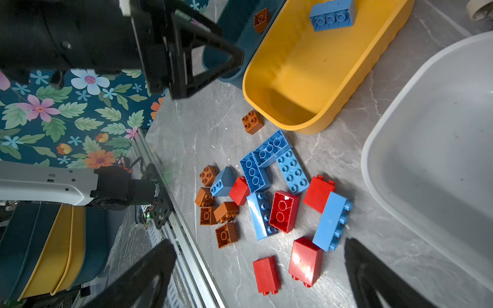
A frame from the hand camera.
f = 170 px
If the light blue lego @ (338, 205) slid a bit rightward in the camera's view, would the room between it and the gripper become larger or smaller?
Larger.
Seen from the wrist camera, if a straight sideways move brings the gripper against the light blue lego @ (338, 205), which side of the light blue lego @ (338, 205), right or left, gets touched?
Left.
